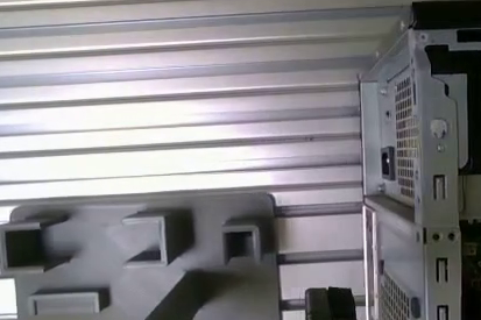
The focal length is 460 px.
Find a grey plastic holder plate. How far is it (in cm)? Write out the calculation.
Location: (126, 285)
Opposite edges: (18, 301), (279, 278)
Size in the image = √((279 − 18)² + (301 − 278)²) = 262 px
Physical size ≈ 21.7 cm
Depth = focal length × physical size ÷ size in the image = 460 × 21.7 ÷ 262 = 38.1 cm
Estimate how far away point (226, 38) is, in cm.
37.2
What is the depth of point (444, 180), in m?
0.21
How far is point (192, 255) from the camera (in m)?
0.38
